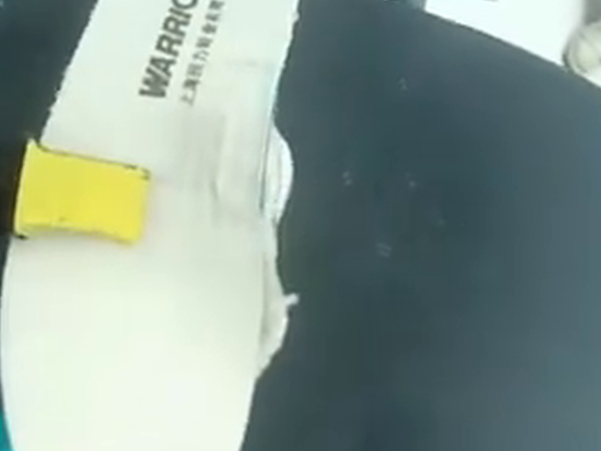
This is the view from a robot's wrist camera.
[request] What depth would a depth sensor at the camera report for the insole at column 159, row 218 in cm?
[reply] 14.1 centimeters
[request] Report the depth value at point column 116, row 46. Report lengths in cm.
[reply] 14.2 centimeters
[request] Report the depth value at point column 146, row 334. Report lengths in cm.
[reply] 13.7 centimeters
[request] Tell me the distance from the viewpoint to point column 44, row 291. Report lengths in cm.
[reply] 13.0 centimeters
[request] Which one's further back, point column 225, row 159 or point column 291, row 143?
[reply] point column 291, row 143
